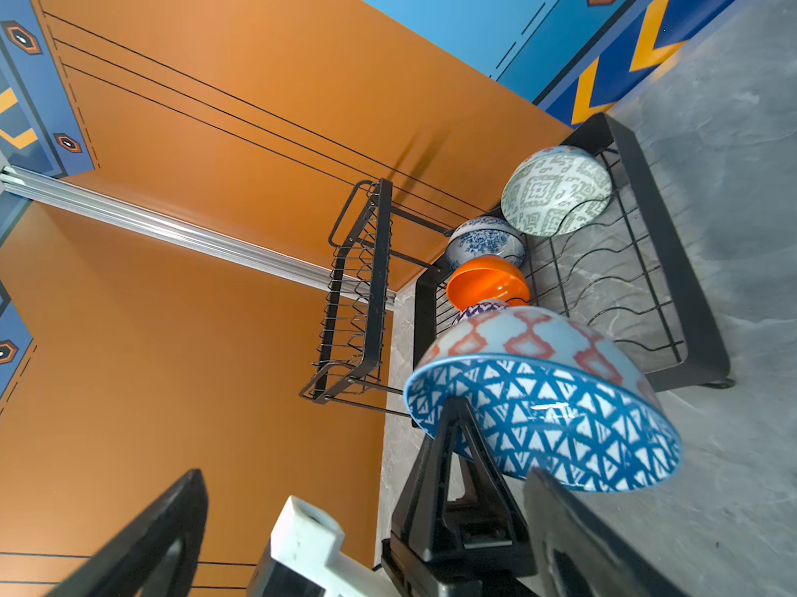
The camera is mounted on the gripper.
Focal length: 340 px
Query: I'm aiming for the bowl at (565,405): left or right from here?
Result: right
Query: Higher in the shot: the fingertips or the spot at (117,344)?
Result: the spot at (117,344)
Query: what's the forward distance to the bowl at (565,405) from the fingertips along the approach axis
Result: 82 mm
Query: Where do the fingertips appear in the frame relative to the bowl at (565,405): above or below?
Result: below
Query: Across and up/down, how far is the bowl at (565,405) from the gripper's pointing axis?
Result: right 116 mm / down 53 mm
